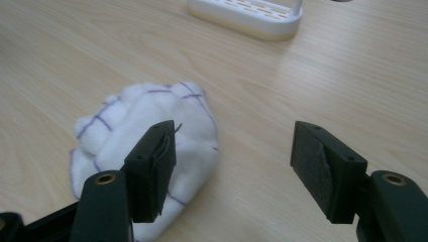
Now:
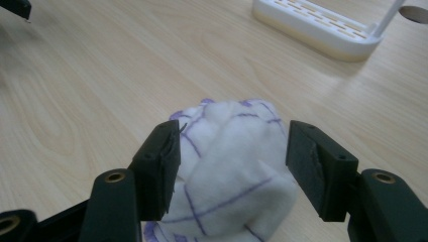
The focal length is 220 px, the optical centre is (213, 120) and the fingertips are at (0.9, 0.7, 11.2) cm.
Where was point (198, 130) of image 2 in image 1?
[112, 111]
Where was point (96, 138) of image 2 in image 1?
[32, 144]
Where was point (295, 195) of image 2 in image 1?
[216, 158]
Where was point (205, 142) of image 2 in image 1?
[117, 120]
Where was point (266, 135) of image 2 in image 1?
[180, 108]
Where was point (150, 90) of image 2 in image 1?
[88, 91]
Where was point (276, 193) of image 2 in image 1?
[186, 155]
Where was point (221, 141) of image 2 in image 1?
[129, 115]
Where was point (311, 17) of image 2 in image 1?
[240, 7]
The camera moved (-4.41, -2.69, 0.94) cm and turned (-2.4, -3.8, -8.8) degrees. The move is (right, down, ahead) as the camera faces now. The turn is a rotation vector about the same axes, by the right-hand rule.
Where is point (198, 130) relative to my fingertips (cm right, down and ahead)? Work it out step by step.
Same point in image 1: (112, 111)
Lens distortion: small
With the camera's turn undone = (112, 111) rotated by (2.4, 3.8, 8.8) degrees = (132, 88)
Parallax in x = 132 - 198 = -66 px
Pixels from centre = 132 - 213 = -81 px
Depth = (focal length * move right - pixels from centre * move ahead) / parallax = (220 * (-4.41) - (-81) * 0.94) / (-66) = (-970.2 - (-76.14)) / (-66) = -894.06 / (-66) = 13.5 cm
Right of the camera = (x - centre x) * depth / focal length = (198 - 213) * 13.5 / 220 = -0.9 cm
Down from the camera = (y - centre y) * depth / focal length = (130 - 120) * 13.5 / 220 = 0.6 cm
Offset = (right, down, depth) - fingertips = (-0.9, 0.6, 13.5) - (0.9, 0.7, 11.2) = (-1.8, -0.1, 2.3) cm
Would closing now pinch that exact spot? no
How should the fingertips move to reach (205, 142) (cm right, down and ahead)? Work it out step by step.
Same point in image 1: (117, 120)
Lens distortion: small
With the camera's turn undone = (117, 120) rotated by (2.4, 3.8, 8.8) degrees = (135, 98)
Parallax in x = 135 - 205 = -70 px
Pixels from centre = 135 - 213 = -78 px
Depth = (focal length * move right - pixels from centre * move ahead) / parallax = (220 * (-4.41) - (-78) * 0.94) / (-70) = (-970.2 - (-73.32)) / (-70) = -896.88 / (-70) = 12.8 cm
Right of the camera = (x - centre x) * depth / focal length = (205 - 213) * 12.8 / 220 = -0.5 cm
Down from the camera = (y - centre y) * depth / focal length = (142 - 120) * 12.8 / 220 = 1.3 cm
Offset = (right, down, depth) - fingertips = (-0.5, 1.3, 12.8) - (0.9, 0.7, 11.2) = (-1.4, 0.6, 1.6) cm
Would closing now pinch that exact spot? maybe
